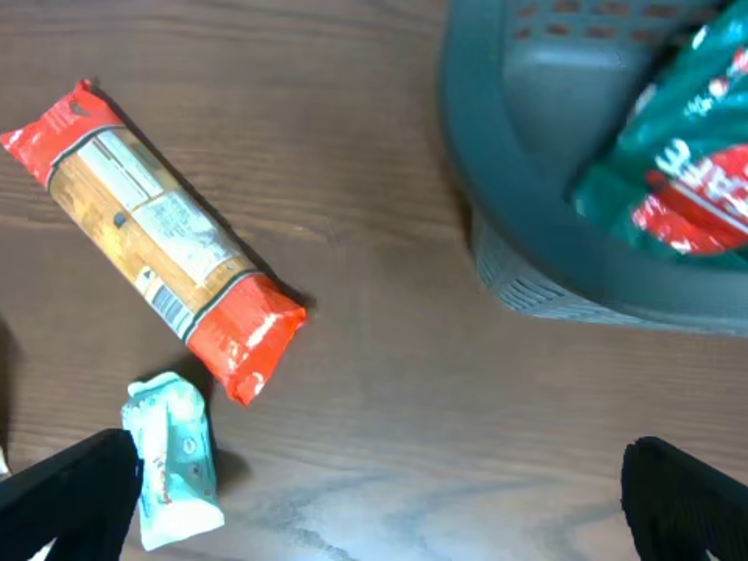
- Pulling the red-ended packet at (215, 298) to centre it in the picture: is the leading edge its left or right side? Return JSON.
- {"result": "right"}
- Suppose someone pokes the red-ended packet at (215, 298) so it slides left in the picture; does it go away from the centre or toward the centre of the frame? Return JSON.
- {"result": "away from the centre"}
